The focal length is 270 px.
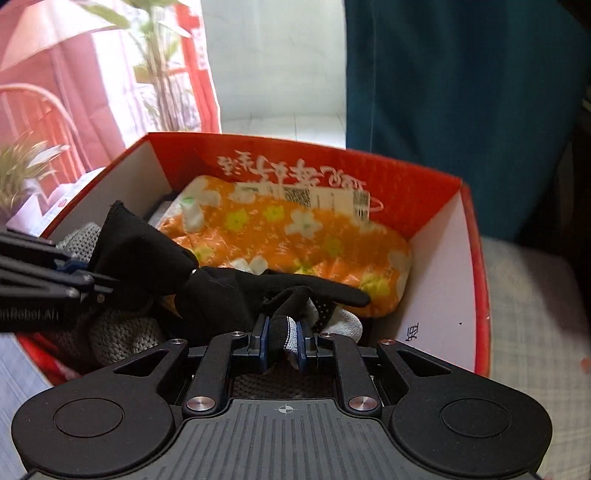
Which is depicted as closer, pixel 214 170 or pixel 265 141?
pixel 265 141

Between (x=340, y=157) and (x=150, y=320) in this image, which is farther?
(x=340, y=157)

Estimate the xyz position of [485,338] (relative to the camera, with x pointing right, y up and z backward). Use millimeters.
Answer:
(97, -38, -102)

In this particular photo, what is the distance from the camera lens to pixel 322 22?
1.252m

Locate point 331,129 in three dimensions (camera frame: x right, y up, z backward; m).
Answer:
(0.305, 0.813, -1.593)

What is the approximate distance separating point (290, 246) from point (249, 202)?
6.1 cm

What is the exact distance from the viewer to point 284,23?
4.165ft

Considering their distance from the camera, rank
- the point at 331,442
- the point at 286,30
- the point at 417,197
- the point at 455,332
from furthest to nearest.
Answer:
the point at 286,30 → the point at 417,197 → the point at 455,332 → the point at 331,442

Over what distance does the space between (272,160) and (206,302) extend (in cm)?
13.6

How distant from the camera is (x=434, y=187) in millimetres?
185

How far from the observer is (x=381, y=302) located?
0.178 m

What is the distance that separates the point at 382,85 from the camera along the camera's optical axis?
9.70 inches

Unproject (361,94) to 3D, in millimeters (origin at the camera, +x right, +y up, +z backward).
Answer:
(89, 188, -267)

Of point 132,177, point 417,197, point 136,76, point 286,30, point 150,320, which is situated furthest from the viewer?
point 286,30

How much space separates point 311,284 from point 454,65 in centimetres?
26.7

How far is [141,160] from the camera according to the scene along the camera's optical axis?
0.251 m

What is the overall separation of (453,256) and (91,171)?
687mm

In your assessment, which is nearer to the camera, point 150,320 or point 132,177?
point 150,320

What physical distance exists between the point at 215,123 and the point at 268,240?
0.829 metres

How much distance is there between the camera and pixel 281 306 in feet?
0.473

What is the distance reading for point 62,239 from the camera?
7.11 inches

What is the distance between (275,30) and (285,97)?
1.650 ft

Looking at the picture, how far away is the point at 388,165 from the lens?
190 millimetres
